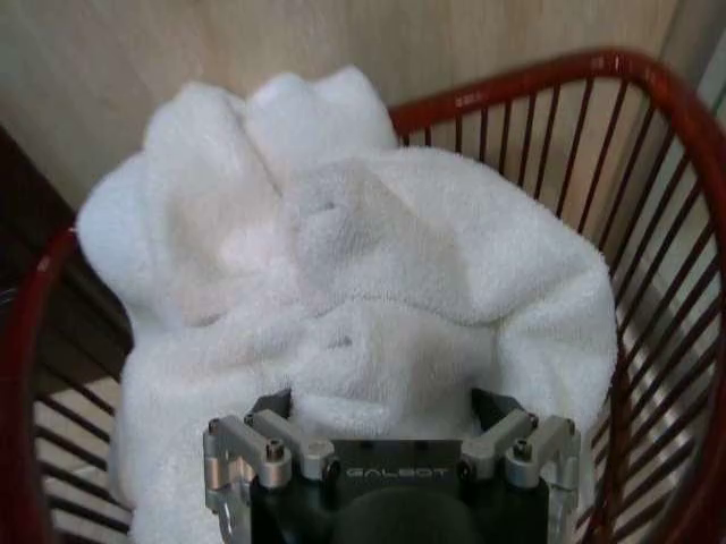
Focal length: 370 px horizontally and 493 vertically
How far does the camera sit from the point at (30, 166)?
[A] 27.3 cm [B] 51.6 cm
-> A
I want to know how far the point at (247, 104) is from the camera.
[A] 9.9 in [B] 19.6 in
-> A
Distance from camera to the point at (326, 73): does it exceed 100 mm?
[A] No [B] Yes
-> B
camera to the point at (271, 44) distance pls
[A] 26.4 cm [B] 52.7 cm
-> A
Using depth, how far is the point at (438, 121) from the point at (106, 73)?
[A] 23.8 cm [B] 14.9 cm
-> A
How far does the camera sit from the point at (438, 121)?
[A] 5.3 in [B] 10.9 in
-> B
